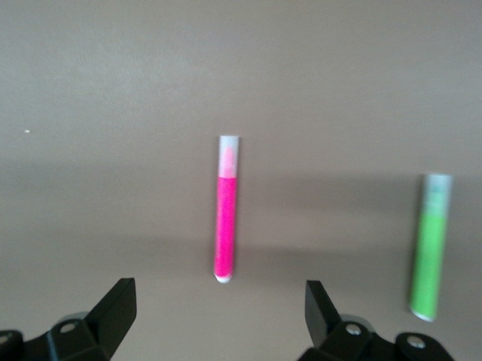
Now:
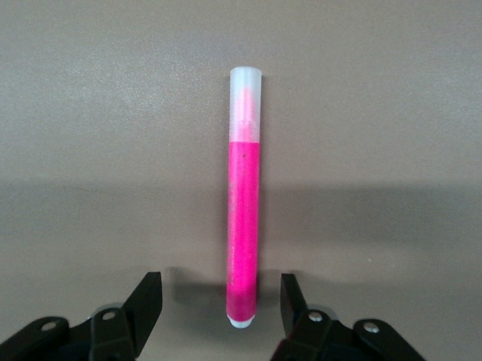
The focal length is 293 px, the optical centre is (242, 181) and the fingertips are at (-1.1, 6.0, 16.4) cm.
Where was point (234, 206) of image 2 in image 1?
[220, 214]
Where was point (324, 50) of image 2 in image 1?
[278, 122]
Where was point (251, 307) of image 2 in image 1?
[230, 269]
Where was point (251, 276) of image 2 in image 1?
[228, 251]
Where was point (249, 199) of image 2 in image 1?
[229, 210]
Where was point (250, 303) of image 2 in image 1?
[229, 267]
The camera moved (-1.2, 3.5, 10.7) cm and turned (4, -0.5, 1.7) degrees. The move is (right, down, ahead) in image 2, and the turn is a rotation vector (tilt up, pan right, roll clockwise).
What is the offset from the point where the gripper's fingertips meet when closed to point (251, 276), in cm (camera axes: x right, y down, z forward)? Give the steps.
In image 1: (228, 251)
Lens distortion: small
Without the rotation = (228, 251) rotated by (-4, 0.5, -1.7) degrees = (233, 273)
Parallax in x = 233 - 251 = -18 px
Pixels from centre = 233 - 242 = -9 px
Depth = (focal length · move right - pixels from centre · move ahead) / parallax = (293 · (-1.2) - (-9) · 10.7) / (-18) = (-351.6 - (-96.3)) / (-18) = -255.3 / (-18) = 14.2 cm
Right of the camera = (x - centre x) · depth / focal length = (251 - 242) · 14.2 / 293 = 0.4 cm
Down from the camera = (y - centre y) · depth / focal length = (276 - 181) · 14.2 / 293 = 4.6 cm
Offset = (right, down, depth) - fingertips = (0.4, 4.6, 14.2) - (-1.1, 6.0, 16.4) = (1.5, -1.4, -2.2) cm
Would the fingertips close on that exact spot? maybe
